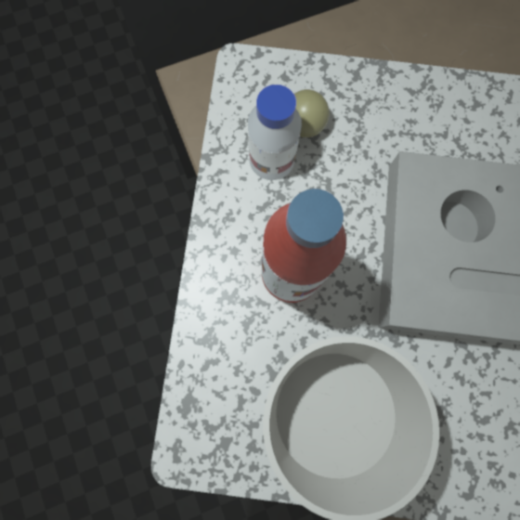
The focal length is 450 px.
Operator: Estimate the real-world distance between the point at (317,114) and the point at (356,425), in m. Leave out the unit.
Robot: 0.271
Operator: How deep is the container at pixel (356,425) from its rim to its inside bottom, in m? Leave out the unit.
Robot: 0.062
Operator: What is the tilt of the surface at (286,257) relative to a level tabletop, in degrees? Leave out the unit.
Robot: 67
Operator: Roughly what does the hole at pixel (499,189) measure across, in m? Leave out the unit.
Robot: 0.007
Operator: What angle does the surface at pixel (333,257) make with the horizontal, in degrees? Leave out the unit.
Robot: 67
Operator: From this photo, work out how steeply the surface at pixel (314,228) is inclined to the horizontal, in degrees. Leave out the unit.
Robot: 0
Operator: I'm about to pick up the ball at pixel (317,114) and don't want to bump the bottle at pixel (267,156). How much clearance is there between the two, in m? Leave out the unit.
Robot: 0.004
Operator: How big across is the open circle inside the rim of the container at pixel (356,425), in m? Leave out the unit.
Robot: 0.116
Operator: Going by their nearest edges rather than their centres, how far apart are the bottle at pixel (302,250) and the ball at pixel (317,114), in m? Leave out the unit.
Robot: 0.099
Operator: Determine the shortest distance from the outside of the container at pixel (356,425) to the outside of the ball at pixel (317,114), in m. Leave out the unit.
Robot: 0.189
